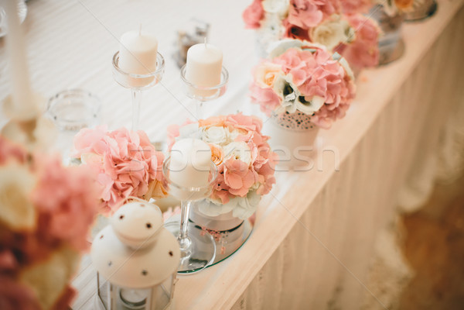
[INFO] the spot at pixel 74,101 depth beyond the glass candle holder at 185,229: 174 millimetres
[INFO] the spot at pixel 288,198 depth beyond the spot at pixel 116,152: 203 millimetres
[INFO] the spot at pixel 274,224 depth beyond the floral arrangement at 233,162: 137 millimetres
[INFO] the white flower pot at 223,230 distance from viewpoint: 816 millimetres
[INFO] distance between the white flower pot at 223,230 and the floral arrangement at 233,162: 111 millimetres
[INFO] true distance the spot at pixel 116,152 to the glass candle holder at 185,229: 145 millimetres
